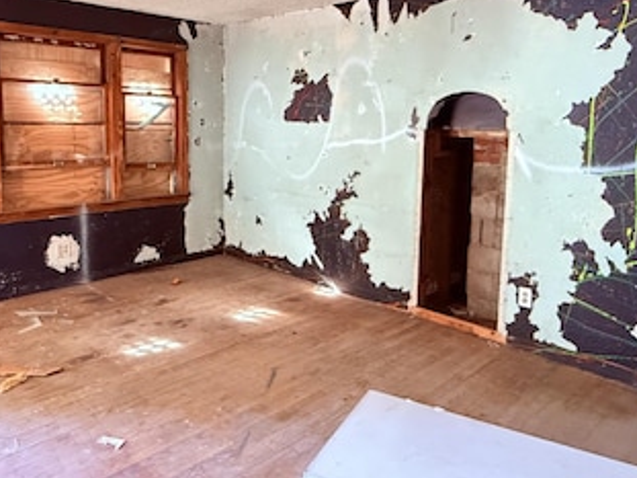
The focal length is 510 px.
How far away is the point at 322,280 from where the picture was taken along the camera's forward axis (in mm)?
4715

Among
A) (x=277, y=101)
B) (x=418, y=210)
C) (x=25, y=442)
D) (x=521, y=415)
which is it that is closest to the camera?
(x=25, y=442)

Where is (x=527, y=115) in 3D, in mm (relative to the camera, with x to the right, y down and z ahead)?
(1296, -797, 3306)

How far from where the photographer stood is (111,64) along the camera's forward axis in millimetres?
4189

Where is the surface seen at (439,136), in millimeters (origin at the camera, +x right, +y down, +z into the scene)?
(904, -811, 3975)

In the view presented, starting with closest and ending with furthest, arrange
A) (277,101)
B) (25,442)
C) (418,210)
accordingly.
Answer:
(25,442)
(418,210)
(277,101)

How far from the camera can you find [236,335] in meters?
3.52

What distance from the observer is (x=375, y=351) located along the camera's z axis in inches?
135

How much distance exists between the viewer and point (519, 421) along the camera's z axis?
273 centimetres

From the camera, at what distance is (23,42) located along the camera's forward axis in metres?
3.67

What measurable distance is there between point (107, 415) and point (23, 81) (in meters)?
2.74

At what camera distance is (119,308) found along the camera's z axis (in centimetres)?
388

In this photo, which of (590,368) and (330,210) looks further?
(330,210)

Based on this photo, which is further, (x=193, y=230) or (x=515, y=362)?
(x=193, y=230)

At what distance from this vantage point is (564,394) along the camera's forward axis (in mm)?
3012

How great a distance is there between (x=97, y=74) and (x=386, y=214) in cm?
273

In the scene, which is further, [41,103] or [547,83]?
[41,103]

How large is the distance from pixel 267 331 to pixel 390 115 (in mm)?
1875

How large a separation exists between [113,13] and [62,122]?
1.06 metres

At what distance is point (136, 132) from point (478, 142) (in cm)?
304

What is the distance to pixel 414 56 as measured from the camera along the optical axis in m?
3.77

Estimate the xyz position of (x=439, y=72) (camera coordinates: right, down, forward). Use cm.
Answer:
(85, -121, 366)

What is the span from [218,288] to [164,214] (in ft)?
3.36
